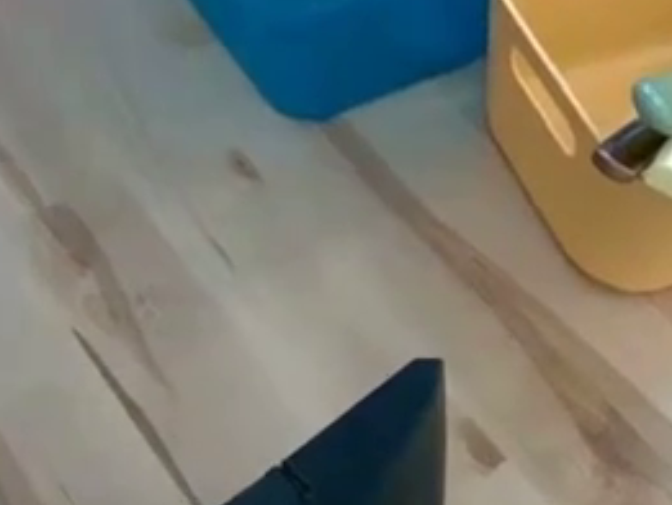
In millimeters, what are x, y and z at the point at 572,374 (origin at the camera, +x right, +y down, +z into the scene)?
(85, 44, 294)

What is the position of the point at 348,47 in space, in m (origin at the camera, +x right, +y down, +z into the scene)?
(0.006, -0.078, 0.327)

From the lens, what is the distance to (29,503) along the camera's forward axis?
26.9 cm

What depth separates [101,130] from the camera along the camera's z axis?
0.352 metres

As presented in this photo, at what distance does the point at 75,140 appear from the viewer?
0.348 meters

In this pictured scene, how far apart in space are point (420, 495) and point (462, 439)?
7.85 inches

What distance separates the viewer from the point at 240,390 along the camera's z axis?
29.0 centimetres

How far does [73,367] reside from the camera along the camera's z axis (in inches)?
11.58

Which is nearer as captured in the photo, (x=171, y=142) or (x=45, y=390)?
(x=45, y=390)

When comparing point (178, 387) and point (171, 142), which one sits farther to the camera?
point (171, 142)

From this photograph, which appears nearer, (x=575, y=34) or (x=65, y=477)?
(x=65, y=477)

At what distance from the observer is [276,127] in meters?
0.355

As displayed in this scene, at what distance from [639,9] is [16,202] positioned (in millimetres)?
266

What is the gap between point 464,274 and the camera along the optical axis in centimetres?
31.7

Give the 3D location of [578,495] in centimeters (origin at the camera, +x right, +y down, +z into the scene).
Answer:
(8.0, 8.1, 26.8)

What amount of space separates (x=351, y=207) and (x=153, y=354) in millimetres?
91

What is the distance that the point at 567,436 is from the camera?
28.0 cm

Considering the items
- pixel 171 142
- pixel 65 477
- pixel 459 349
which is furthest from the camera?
pixel 171 142

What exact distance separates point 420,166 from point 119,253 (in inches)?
4.68

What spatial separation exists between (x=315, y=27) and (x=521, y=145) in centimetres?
8.9

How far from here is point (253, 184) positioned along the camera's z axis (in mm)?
338

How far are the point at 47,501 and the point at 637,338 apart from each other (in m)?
0.203

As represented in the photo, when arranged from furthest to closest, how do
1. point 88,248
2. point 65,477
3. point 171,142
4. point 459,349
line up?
point 171,142, point 88,248, point 459,349, point 65,477
